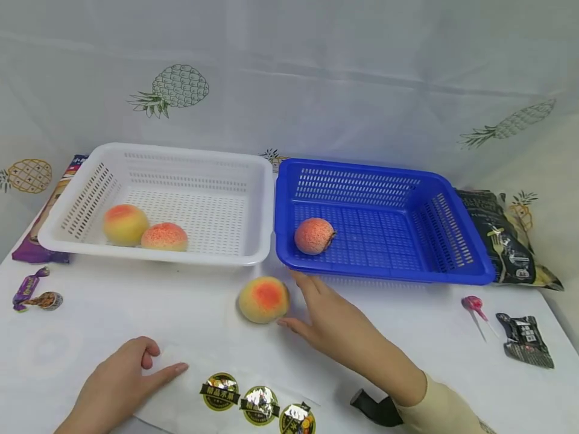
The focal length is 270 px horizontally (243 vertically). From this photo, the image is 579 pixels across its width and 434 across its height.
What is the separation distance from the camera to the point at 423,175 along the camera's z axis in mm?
599

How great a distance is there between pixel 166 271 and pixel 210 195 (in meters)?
0.204

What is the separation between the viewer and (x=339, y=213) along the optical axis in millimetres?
622

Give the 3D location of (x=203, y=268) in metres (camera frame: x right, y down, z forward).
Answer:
(-0.154, 0.103, 0.479)

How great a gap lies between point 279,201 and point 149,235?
228 millimetres

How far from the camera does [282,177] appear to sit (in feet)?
1.715

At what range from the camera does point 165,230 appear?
439 millimetres

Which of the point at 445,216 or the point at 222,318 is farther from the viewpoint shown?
the point at 445,216

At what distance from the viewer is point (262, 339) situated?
43.5 cm

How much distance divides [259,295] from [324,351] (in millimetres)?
120

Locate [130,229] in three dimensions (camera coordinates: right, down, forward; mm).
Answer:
(-272, 24, 445)

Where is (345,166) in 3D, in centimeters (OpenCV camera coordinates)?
(11.5, -11.7, 59.2)

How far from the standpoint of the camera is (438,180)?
588mm

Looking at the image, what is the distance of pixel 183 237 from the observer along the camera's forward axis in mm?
455

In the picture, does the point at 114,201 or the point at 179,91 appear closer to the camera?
the point at 179,91

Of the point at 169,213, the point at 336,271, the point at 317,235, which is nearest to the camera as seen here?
the point at 336,271

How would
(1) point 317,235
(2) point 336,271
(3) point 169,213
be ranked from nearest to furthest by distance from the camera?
(2) point 336,271, (1) point 317,235, (3) point 169,213

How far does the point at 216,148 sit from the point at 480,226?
562 millimetres

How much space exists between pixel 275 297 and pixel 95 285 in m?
0.312

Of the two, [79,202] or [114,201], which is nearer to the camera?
[79,202]

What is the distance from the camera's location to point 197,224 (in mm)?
538

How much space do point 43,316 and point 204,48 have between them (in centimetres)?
51.7

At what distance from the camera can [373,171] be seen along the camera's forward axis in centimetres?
60.2
